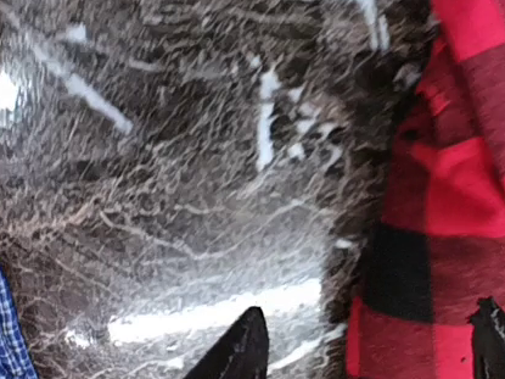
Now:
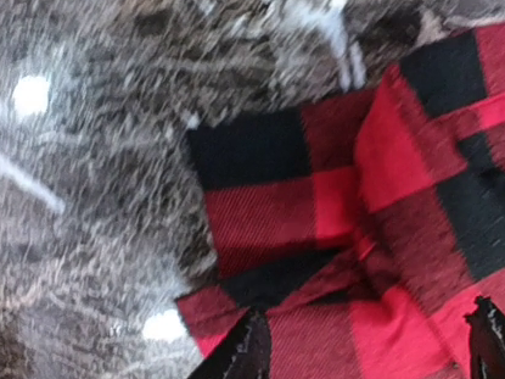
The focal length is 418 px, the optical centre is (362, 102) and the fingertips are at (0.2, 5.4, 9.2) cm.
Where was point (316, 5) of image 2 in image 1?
out of view
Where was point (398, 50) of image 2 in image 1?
[414, 25]
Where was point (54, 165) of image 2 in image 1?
[127, 88]
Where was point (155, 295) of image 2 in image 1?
[202, 216]
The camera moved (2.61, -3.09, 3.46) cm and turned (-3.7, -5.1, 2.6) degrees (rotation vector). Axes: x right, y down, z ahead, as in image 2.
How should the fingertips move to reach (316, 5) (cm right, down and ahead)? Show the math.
In image 1: out of view, so can't triangulate
Depth ≈ 14.2 cm
Right of the camera = (x - centre x) × depth / focal length = (316 - 362) × 14.2 / 418 = -1.6 cm
Down from the camera = (y - centre y) × depth / focal length = (5 - 102) × 14.2 / 418 = -3.3 cm
Offset = (right, down, depth) - fingertips = (-1.6, -3.3, 14.2) - (0.2, 5.4, 9.2) = (-1.8, -8.7, 5.0) cm
Between the fingers? no
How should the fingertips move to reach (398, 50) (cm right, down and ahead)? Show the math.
In image 1: (414, 25)
Lens distortion: small
Corrected for the turn = (414, 25) rotated by (3.7, 5.1, -2.6) degrees = (449, -8)
Disparity in y = -8 - 50 = -58 px
Pixels from centre = -8 - 102 = -110 px
Depth = (focal length × move down - pixels from centre × move ahead) / disparity = (418 × (-3.09) - (-110) × 3.46) / (-58) = (-1291.62 - (-380.6)) / (-58) = -911.02 / (-58) = 15.7 cm
Right of the camera = (x - centre x) × depth / focal length = (398 - 362) × 15.7 / 418 = 1.4 cm
Down from the camera = (y - centre y) × depth / focal length = (50 - 102) × 15.7 / 418 = -2.0 cm
Offset = (right, down, depth) - fingertips = (1.4, -2.0, 15.7) - (0.2, 5.4, 9.2) = (1.2, -7.4, 6.5) cm
Between the fingers? no
